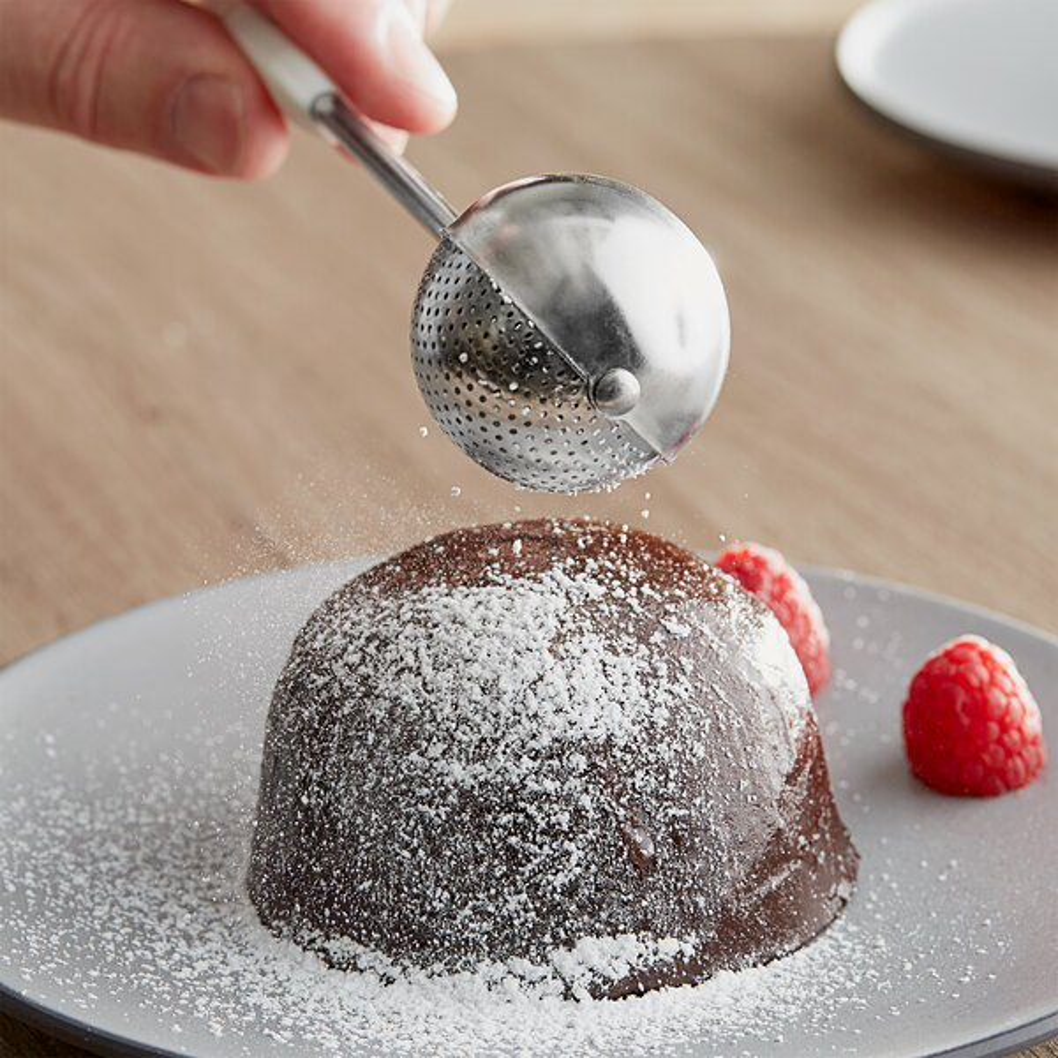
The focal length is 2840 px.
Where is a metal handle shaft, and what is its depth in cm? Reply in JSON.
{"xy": [381, 161], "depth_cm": 37.7}
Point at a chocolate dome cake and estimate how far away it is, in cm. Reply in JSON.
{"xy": [545, 769], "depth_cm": 37.3}
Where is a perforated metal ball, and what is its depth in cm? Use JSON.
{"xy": [510, 387], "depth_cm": 35.3}
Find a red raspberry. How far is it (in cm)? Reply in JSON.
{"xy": [972, 722], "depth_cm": 40.6}
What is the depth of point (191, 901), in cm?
38.1
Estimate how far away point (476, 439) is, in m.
0.361
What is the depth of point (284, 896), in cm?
38.3
